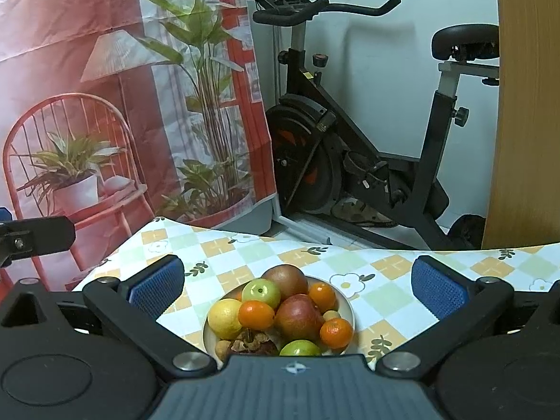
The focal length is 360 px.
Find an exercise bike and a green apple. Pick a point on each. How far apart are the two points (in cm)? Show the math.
Exercise bike: at (326, 160), depth ≈ 129.7 cm
Green apple: at (264, 290), depth ≈ 40.6 cm
Difference in the image plane ≈ 23.1 cm
Depth difference = 129.7 - 40.6 = 89.1 cm
Total distance = sqrt(difference in the image plane^2 + depth difference^2) = sqrt(23.1^2 + 89.1^2) = 92.0 cm
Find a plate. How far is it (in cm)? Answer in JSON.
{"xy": [206, 340], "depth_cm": 40.4}
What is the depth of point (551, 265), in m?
0.437
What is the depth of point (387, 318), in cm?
42.8
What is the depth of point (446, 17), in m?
1.045
